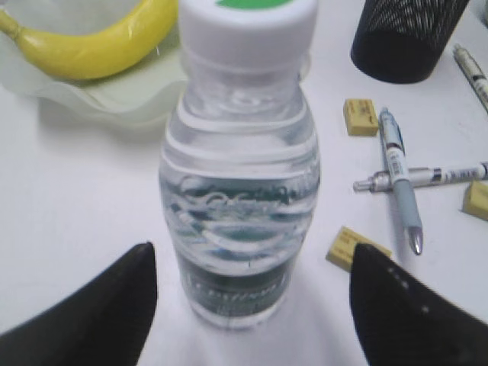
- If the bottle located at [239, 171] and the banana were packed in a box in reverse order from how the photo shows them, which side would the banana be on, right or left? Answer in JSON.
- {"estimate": "right"}
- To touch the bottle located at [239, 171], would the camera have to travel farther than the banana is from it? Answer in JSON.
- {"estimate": "no"}
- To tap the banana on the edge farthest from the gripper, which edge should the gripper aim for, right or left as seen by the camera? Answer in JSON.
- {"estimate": "left"}
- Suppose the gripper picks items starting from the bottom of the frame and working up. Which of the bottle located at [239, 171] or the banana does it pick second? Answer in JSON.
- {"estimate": "the banana"}
